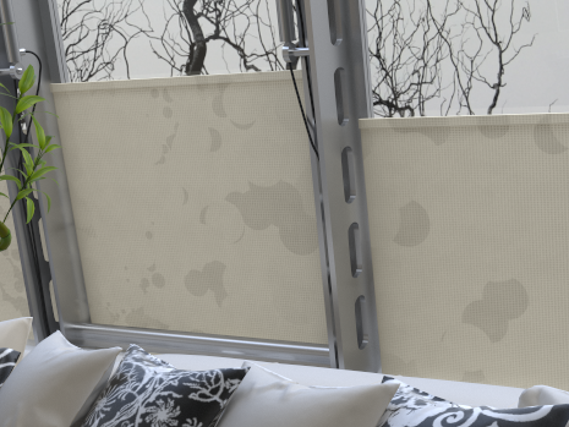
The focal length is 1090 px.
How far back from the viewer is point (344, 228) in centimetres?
412

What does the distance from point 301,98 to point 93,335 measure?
5.08 feet

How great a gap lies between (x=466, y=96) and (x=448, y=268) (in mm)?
643

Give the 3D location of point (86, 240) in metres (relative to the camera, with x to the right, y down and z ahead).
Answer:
(-0.91, 0.12, 4.92)

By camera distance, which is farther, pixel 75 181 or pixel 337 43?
pixel 75 181

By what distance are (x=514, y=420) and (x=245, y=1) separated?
2.31 meters

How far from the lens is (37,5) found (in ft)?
15.5

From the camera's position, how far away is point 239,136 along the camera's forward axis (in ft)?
14.4

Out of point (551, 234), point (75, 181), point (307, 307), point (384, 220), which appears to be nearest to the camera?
point (551, 234)

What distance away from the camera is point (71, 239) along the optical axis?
4957 millimetres

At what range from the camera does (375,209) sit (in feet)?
13.7

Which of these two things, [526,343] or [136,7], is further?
[136,7]

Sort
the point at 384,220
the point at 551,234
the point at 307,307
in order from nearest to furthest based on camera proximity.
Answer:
the point at 551,234 → the point at 384,220 → the point at 307,307

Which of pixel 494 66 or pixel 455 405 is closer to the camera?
pixel 455 405

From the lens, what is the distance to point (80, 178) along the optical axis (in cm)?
483

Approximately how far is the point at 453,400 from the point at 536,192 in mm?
1089

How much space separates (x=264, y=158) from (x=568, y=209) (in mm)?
1200

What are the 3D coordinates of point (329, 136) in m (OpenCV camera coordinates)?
(0.16, -0.28, 3.99)

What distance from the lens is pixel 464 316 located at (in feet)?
13.6

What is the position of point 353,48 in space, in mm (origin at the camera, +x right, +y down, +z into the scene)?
(253, -614, 4107)

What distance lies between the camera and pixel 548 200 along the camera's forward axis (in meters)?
3.86

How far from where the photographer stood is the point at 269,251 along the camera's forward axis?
14.7ft

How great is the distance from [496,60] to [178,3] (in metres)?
1.33
